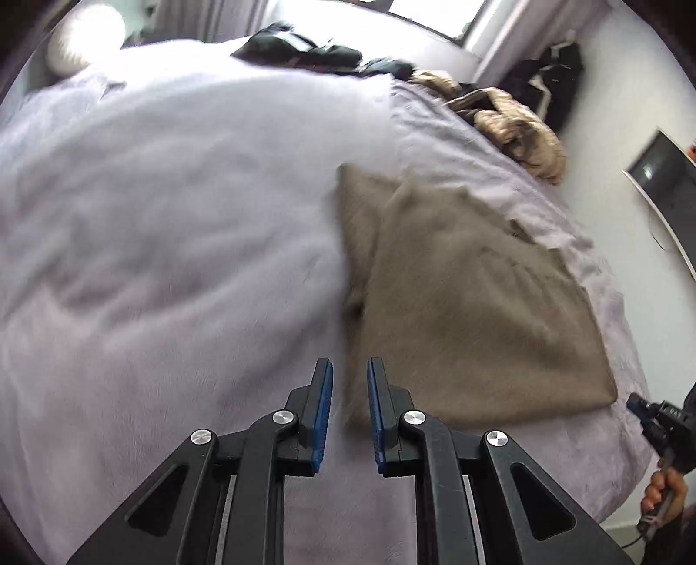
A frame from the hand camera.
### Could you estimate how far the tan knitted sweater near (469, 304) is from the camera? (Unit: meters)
approximately 0.212 meters

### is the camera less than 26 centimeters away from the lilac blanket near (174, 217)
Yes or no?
yes

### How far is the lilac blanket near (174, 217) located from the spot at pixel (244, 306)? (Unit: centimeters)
approximately 9.3 centimeters

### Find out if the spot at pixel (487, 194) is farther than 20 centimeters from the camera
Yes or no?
yes

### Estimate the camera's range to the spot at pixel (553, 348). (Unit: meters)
approximately 0.232 meters

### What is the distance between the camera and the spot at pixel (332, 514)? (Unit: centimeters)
approximately 10.6 centimeters

